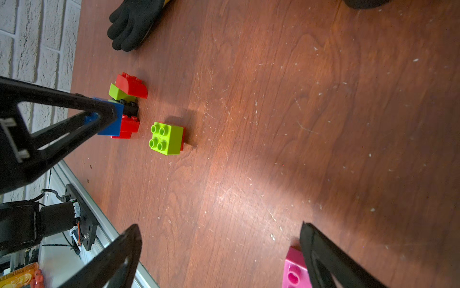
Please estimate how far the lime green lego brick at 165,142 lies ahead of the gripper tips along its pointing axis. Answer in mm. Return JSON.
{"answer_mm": 101}

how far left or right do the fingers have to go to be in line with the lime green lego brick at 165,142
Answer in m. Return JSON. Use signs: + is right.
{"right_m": -0.066}

